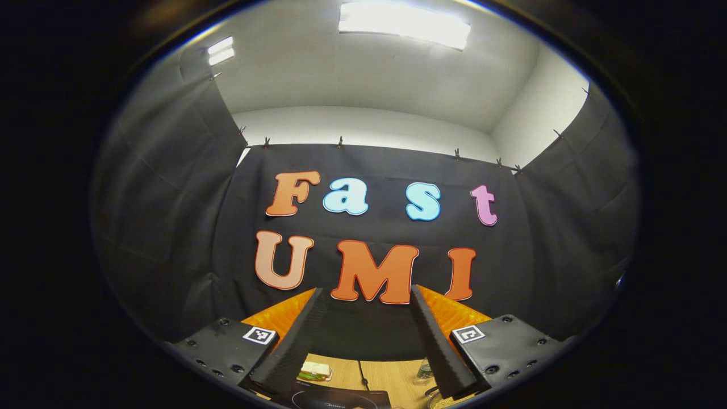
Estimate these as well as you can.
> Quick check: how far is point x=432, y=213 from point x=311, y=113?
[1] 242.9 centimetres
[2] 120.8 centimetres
[1] 242.9 centimetres
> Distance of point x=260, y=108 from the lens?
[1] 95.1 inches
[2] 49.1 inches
[1] 95.1 inches
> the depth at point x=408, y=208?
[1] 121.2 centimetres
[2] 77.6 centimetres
[2] 77.6 centimetres
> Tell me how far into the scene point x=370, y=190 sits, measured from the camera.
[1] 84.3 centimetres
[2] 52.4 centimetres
[1] 84.3 centimetres
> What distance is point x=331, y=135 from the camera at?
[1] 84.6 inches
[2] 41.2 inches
[1] 84.6 inches
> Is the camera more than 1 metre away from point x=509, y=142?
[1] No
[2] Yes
[2] Yes
